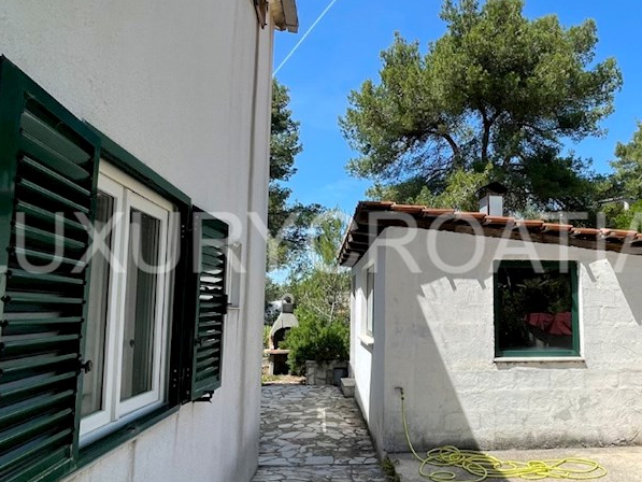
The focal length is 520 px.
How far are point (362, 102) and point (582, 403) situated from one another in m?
13.6

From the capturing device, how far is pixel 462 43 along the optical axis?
16.6 metres

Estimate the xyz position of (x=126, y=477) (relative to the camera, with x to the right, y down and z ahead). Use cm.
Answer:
(-102, 130, 303)

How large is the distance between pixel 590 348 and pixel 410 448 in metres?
3.20

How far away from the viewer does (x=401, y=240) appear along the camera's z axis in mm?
7773

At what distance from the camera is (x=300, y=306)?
2005 cm

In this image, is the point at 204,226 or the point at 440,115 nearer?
the point at 204,226

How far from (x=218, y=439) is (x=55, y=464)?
3.20m

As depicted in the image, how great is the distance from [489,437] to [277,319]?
33.9 feet

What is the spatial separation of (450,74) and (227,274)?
43.6ft

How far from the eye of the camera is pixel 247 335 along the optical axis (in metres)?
6.44

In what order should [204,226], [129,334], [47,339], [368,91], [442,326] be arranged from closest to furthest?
[47,339] < [129,334] < [204,226] < [442,326] < [368,91]

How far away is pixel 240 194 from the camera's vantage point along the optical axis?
600cm

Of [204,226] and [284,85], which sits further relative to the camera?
[284,85]

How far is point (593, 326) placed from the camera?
747 centimetres

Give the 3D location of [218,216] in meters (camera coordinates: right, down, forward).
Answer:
(-0.89, -0.22, 5.06)

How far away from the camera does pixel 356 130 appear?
18857 mm

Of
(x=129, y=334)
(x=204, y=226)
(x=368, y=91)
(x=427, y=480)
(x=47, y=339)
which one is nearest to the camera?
(x=47, y=339)

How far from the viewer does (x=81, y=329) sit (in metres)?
2.34

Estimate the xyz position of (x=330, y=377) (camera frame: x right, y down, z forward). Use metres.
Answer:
(0.42, 3.99, 15.16)

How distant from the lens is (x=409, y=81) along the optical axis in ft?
56.8

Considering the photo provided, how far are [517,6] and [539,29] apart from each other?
1100mm

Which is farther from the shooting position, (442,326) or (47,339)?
(442,326)
